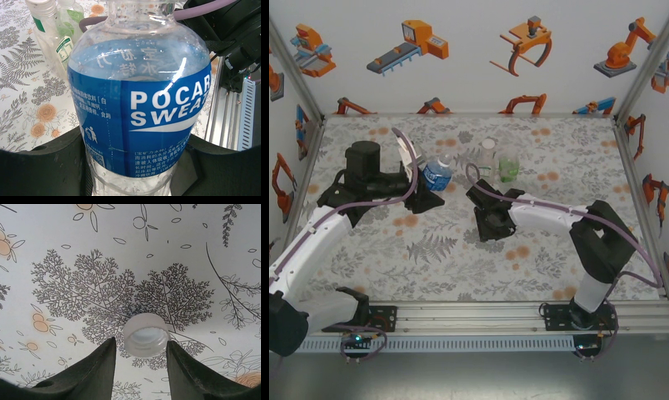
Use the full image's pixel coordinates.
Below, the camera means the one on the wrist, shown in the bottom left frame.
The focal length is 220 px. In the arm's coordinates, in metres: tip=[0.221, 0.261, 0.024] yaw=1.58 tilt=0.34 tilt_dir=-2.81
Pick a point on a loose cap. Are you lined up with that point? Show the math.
Loose cap: pixel (146, 334)
Going straight down, the gripper lands at: (141, 338)
Error right in the picture ≈ 0.003 m
Error up in the picture ≈ 0.002 m
Picture right, in the arm's axes = (cos(yaw), sin(yaw)) = (cos(1.58), sin(1.58)) = (-0.009, 1.000)
Picture up, in the arm's axes = (-sin(yaw), cos(yaw)) = (-1.000, -0.009)
Move = error right · picture right + error up · picture up = 0.003 · (-0.009, 1.000) + 0.002 · (-1.000, -0.009) = (-0.002, 0.003) m
New position = tip + move = (0.221, 0.261) + (-0.002, 0.003) = (0.219, 0.264) m
Distance to move = √((-0.002)² + 0.003²) = 0.004 m
Lined up (within 0.02 m)? 0.004 < 0.02, so yes
